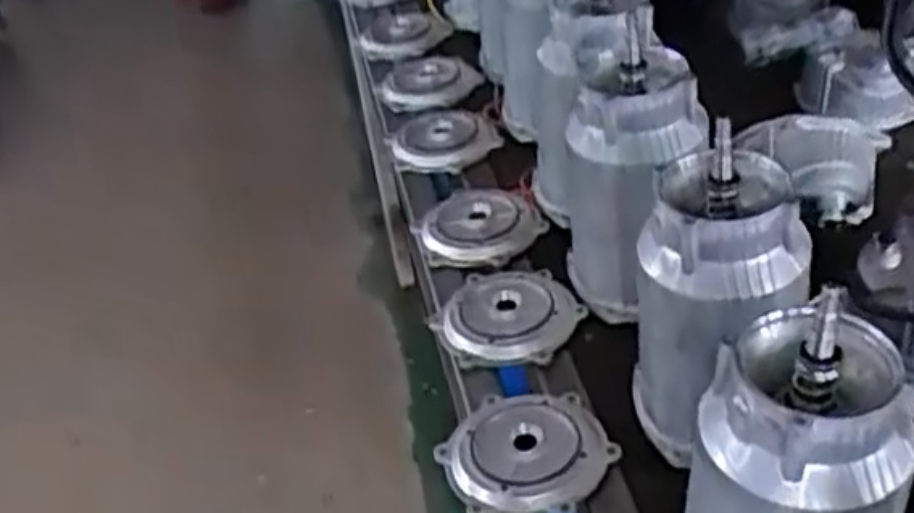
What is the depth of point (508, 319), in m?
0.93
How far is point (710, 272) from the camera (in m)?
0.70
